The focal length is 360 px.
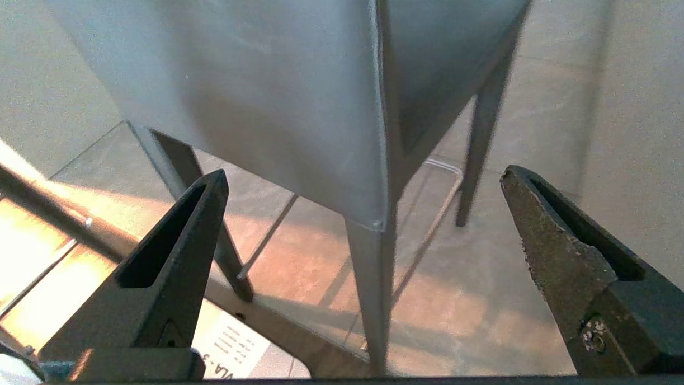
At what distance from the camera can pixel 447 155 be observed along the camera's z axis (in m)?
1.060

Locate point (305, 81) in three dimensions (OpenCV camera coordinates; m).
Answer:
(-0.021, -0.064, 0.208)

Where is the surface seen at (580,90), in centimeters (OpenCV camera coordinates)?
(77.8, -33.2, 116.7)

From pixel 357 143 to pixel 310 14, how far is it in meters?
0.085

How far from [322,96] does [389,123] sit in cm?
5.2

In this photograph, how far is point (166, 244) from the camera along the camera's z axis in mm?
89

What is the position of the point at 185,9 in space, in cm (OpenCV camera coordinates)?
(-9.5, -11.2, 21.7)

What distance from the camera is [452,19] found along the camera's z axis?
43.6 cm

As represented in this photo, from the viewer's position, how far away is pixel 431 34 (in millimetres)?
417

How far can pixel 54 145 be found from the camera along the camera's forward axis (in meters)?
1.147

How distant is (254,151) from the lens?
0.304m

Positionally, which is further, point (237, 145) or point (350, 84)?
point (237, 145)

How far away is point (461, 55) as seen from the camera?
38.7 cm

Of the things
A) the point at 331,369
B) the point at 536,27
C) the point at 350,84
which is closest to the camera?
the point at 350,84

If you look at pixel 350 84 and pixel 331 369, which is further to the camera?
pixel 331 369

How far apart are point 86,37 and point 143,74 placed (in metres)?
0.062

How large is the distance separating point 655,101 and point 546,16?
1.146m

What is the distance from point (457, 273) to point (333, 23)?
75.6 cm

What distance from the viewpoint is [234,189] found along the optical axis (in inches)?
41.98

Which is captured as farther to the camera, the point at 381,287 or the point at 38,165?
the point at 38,165

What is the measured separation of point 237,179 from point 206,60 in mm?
869

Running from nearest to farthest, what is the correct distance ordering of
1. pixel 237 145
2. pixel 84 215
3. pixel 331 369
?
pixel 237 145 < pixel 331 369 < pixel 84 215

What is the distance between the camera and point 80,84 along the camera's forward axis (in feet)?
3.795
